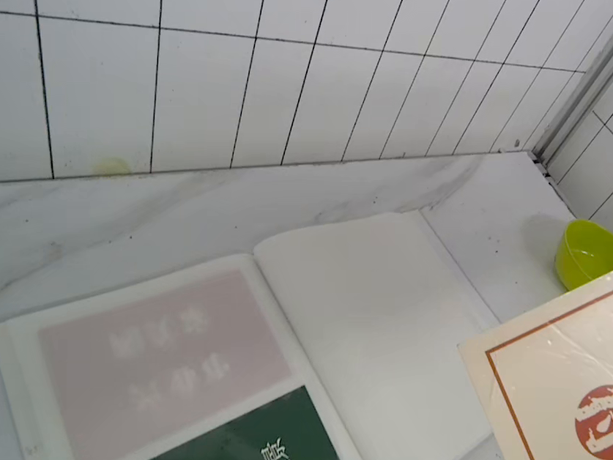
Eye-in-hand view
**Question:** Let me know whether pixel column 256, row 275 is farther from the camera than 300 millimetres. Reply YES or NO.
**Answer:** YES.

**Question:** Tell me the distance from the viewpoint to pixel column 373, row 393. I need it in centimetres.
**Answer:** Close to 40.6 centimetres.

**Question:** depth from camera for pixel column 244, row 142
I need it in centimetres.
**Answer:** The camera is 55.4 centimetres from pixel column 244, row 142.

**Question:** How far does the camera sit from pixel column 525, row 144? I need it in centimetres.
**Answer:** 76.4 centimetres.

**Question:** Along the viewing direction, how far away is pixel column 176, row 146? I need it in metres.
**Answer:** Roughly 0.529 metres.

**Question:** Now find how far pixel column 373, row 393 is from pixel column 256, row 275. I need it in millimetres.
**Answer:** Around 138 millimetres, point to point.

